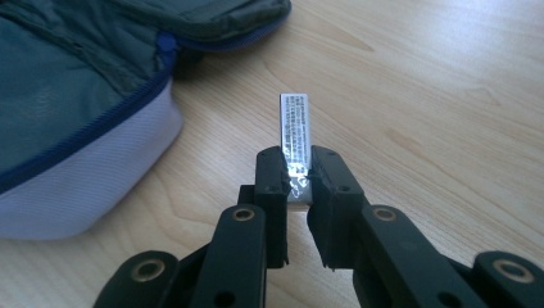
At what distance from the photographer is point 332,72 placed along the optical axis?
0.184 metres

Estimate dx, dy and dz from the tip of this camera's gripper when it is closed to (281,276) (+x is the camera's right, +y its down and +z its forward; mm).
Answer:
(-4, 53, 21)

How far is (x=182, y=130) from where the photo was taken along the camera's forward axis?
0.167 meters

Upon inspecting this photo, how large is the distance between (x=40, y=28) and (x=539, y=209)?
0.323 meters

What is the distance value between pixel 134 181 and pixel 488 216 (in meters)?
0.182

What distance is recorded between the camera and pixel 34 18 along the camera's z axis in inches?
7.75

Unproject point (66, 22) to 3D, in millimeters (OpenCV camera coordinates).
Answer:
(-142, -91, 191)

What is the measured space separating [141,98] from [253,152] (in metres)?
0.064

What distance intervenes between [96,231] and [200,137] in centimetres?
7.3

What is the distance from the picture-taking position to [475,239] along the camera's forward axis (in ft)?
0.458

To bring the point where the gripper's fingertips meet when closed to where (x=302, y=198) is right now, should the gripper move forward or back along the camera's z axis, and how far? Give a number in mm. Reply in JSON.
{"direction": "back", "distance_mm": 18}

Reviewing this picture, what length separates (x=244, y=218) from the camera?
71mm

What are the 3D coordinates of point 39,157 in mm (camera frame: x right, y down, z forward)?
(-88, 1, 104)

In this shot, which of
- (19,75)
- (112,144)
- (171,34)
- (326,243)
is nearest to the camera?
(326,243)

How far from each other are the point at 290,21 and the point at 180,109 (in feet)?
0.342

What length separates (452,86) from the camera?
0.179m

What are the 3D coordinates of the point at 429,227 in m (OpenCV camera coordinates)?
(0.081, 0.038, 0.142)

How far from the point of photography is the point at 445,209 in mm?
146

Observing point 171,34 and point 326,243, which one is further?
point 171,34

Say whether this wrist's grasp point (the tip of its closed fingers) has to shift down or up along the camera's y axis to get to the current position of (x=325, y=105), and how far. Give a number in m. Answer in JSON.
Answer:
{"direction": "up", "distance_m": 0.036}

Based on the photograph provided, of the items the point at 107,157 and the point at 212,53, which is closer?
the point at 107,157

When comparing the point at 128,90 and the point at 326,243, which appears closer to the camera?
the point at 326,243

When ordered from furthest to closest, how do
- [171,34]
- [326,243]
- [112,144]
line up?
1. [171,34]
2. [112,144]
3. [326,243]

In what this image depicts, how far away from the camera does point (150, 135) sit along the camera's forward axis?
0.137m

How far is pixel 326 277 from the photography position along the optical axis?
0.437 ft

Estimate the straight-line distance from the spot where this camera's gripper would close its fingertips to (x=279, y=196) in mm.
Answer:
36

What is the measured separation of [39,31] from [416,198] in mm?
265
